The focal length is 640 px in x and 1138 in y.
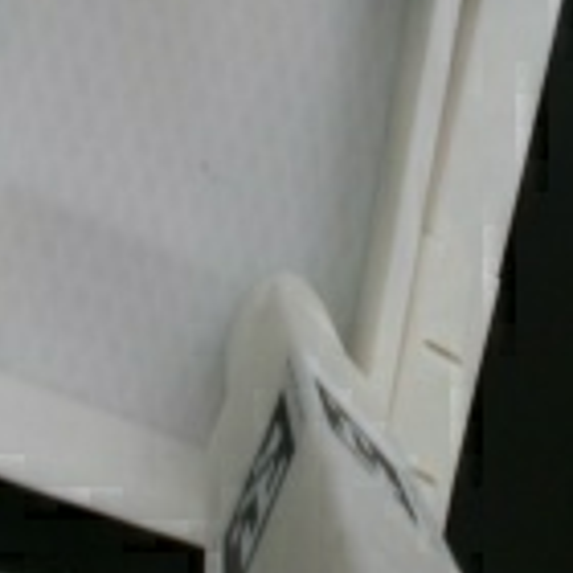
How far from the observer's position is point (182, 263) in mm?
187

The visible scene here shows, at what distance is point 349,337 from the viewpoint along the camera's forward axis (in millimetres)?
192

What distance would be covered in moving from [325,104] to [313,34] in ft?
0.038

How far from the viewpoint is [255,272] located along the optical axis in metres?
0.190

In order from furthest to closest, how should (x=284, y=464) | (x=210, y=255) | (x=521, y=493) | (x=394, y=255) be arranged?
(x=521, y=493) > (x=210, y=255) > (x=394, y=255) > (x=284, y=464)

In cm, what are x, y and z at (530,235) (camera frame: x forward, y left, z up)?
(19.9, -7.6, 0.9)

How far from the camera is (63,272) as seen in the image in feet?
0.605

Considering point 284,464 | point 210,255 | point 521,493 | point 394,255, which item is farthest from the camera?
point 521,493

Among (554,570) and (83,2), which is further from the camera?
(554,570)

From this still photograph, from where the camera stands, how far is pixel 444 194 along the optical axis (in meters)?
0.166

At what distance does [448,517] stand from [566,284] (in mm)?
57

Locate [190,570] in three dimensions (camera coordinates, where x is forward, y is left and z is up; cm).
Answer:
(20.1, 3.0, -4.9)

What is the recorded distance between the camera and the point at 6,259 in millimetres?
183

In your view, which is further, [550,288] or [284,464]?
[550,288]

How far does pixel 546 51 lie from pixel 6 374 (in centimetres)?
15.4

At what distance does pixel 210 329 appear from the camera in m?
0.190

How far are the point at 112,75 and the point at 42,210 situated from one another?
0.093 feet

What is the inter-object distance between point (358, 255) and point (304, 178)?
2.1 cm

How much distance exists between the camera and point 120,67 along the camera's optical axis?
0.180 metres

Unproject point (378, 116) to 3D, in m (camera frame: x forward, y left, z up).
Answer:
(0.189, -0.027, 0.028)

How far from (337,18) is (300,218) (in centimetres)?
3.4

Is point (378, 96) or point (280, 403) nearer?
point (280, 403)

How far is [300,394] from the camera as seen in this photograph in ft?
0.354
